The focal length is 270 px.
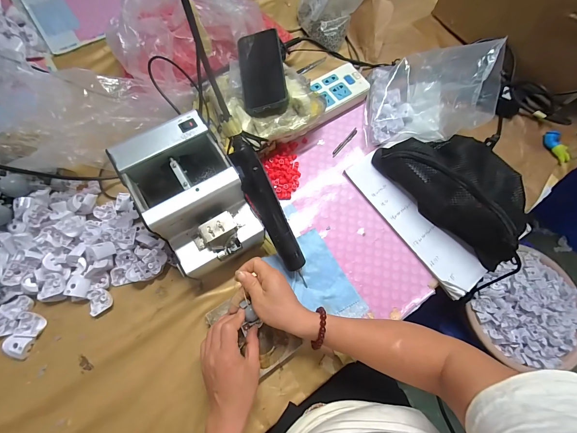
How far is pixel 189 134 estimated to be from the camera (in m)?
0.362

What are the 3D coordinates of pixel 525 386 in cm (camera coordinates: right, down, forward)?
(19.6, 14.0, 22.7)

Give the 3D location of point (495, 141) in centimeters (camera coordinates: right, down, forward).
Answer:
(44.7, -16.2, 59.3)

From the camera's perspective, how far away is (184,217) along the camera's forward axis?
346 millimetres

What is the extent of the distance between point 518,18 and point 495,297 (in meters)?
0.679

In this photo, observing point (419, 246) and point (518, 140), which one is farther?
point (518, 140)

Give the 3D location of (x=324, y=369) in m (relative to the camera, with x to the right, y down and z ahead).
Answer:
(0.055, 0.231, 0.414)

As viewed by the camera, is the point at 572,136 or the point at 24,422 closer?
the point at 24,422

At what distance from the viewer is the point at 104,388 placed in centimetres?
38.7

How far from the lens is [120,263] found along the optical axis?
436mm

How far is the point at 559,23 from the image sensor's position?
1.902ft

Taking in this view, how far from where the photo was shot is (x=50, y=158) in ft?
1.504

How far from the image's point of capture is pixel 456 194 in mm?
451

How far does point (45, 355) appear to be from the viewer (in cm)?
39.9

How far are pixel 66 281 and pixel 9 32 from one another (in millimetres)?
564

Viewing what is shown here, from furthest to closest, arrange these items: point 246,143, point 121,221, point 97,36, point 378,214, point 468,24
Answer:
point 468,24 > point 97,36 > point 378,214 > point 121,221 > point 246,143

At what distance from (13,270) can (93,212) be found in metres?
0.130

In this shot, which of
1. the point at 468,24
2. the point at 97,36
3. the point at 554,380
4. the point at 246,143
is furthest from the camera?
the point at 468,24

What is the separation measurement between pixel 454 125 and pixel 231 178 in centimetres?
42.8

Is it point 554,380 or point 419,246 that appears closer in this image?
point 554,380

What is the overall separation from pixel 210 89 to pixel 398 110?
38.2 cm

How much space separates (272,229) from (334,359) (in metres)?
0.222

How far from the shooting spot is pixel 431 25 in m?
0.747
